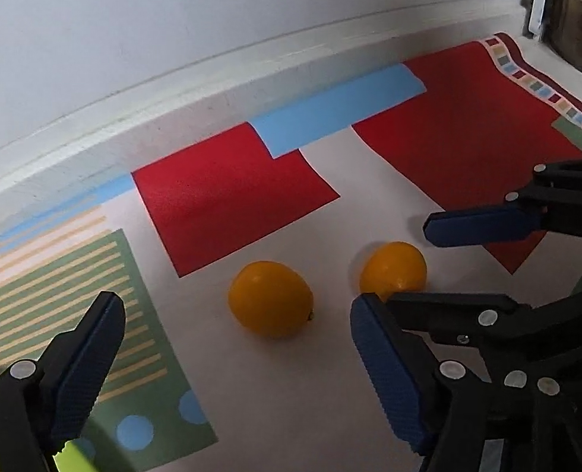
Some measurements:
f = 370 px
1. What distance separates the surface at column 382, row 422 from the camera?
approximately 14.0 cm
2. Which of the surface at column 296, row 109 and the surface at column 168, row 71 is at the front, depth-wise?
the surface at column 168, row 71
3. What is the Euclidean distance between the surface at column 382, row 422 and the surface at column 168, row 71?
approximately 23.2 cm
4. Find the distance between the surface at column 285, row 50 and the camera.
approximately 24.4 cm
